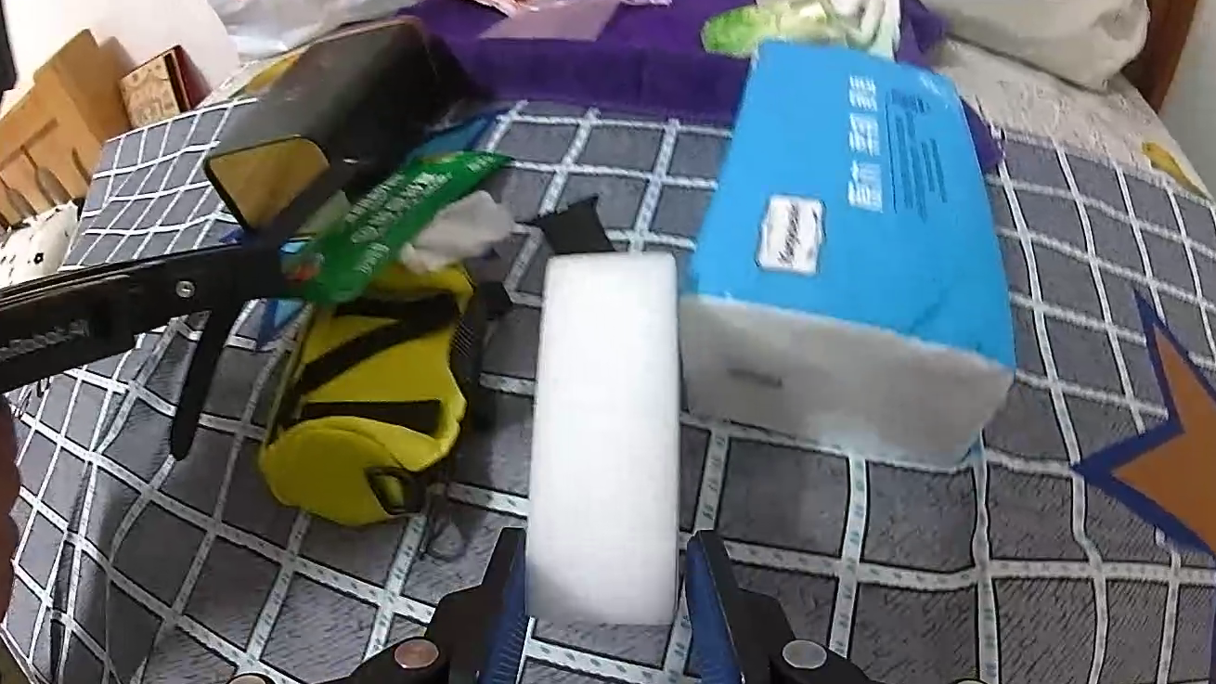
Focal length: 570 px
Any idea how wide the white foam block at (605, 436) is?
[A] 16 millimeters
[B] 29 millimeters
[B]
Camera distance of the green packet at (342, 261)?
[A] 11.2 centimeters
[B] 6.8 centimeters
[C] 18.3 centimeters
[C]
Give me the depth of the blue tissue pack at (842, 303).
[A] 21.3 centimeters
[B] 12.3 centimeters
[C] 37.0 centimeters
[B]
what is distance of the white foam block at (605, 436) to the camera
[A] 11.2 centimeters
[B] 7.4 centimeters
[A]
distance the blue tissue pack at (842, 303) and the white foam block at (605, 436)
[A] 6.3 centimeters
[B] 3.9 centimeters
[A]
